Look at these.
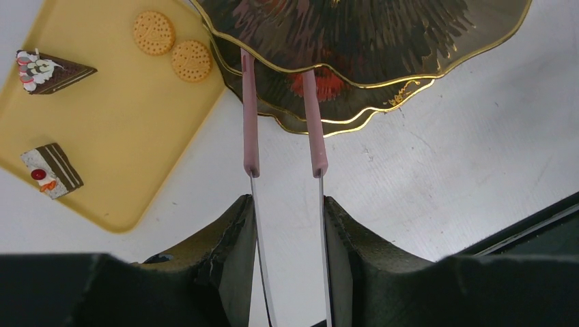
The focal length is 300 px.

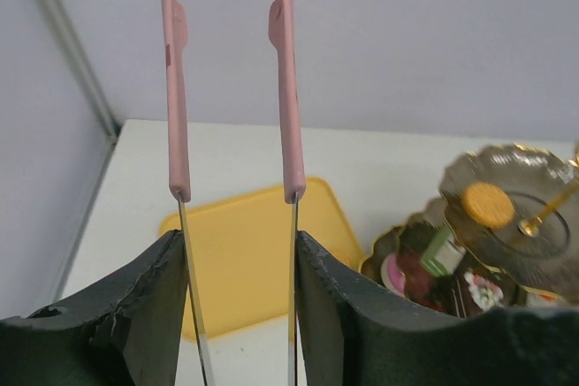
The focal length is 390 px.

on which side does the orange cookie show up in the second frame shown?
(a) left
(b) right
(b)
